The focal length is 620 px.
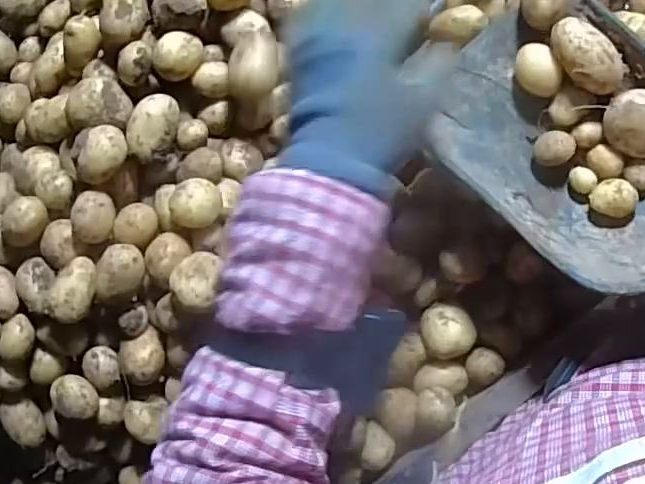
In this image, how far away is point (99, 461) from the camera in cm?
65.5

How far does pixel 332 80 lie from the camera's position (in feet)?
1.189

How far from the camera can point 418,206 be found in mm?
551

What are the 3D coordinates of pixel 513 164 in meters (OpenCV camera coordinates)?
(0.147, -0.065, 0.467)

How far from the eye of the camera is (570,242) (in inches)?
17.15

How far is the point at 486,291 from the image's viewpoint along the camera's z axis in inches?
20.44

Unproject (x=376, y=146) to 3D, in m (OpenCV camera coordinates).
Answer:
(0.030, -0.056, 0.354)

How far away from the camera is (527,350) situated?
502 mm

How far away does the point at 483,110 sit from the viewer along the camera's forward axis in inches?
18.70

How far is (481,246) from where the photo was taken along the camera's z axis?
521 millimetres

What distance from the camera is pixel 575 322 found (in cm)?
48.7
